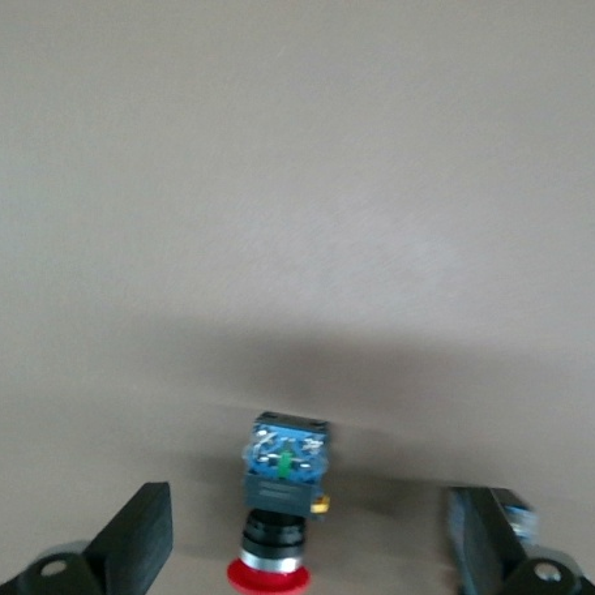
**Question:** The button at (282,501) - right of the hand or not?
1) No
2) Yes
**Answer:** 1

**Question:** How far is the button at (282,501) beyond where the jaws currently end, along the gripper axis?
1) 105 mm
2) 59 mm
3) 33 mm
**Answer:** 2

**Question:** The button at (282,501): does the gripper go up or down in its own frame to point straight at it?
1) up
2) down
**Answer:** 2

